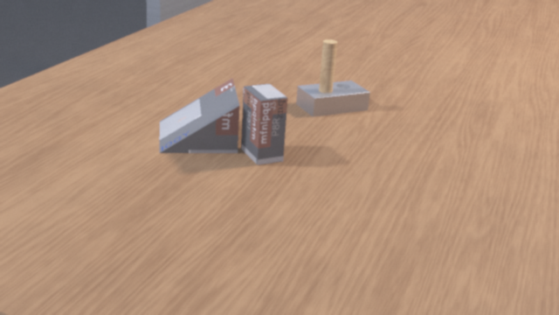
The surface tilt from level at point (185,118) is 33°.
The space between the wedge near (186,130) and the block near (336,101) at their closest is 4.1 in.
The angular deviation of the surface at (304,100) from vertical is 0°.
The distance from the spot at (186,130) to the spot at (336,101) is 8.4 in.
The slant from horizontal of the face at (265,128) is 90°.
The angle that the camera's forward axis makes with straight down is 65°.
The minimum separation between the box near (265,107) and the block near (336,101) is 4.4 in.
